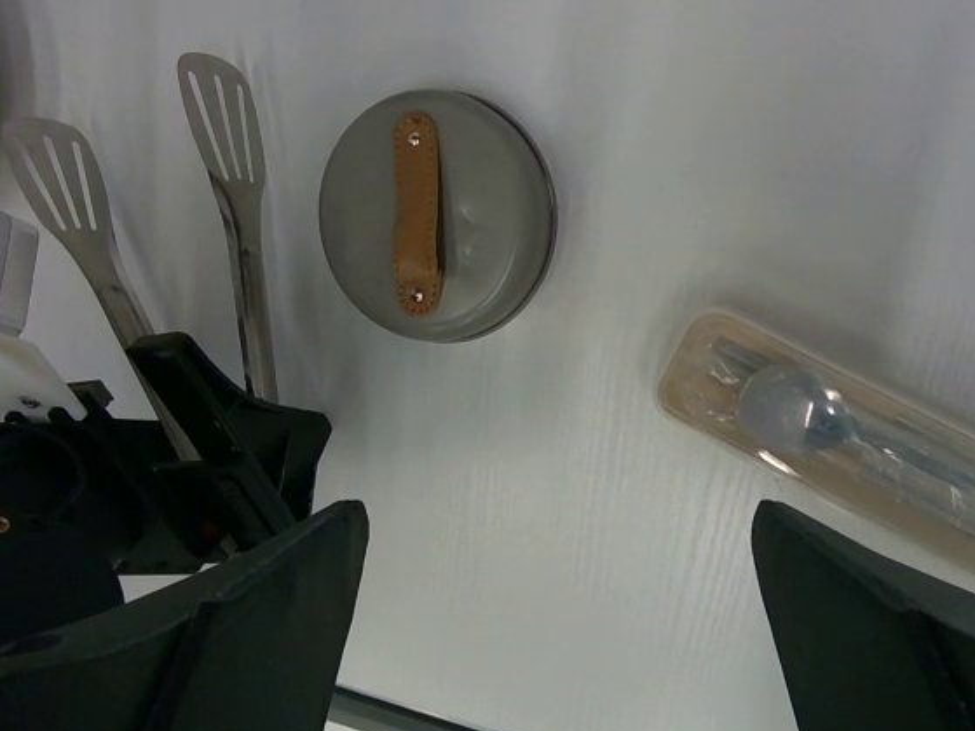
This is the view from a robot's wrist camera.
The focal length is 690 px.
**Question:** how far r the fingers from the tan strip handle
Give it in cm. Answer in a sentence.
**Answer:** The tan strip handle sits 17.1 cm from the gripper's fingertips.

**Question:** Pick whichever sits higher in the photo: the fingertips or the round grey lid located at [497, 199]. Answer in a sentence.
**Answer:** The round grey lid located at [497, 199] is higher in the photo.

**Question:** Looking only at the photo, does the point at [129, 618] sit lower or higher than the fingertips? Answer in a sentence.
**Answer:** In the photo, the point at [129, 618] appears lower than the fingertips.

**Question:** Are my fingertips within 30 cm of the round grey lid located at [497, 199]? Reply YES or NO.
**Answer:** YES

